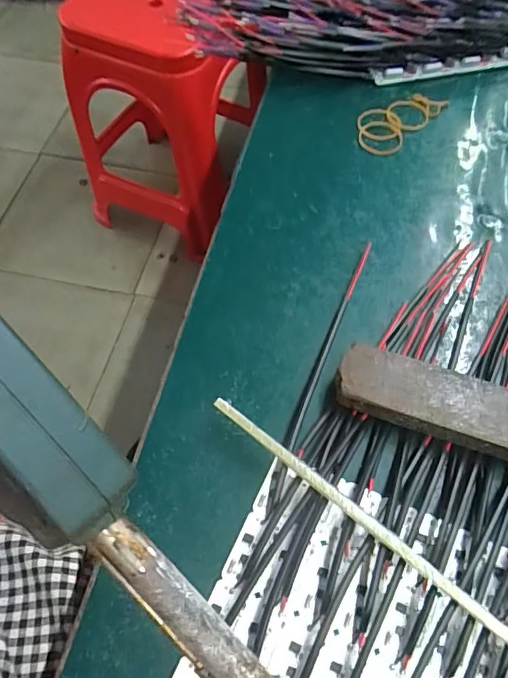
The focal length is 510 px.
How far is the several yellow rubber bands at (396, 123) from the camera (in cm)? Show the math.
Edge pixels: (356, 134), (447, 105)
True span ≈ 7.5 cm
Span in the image = √((447 - 356)² + (134 - 105)²) = 96 px
Distance from the camera = focal length × true span / span in the image = 510 × 7.5 / 96 = 39.8 cm
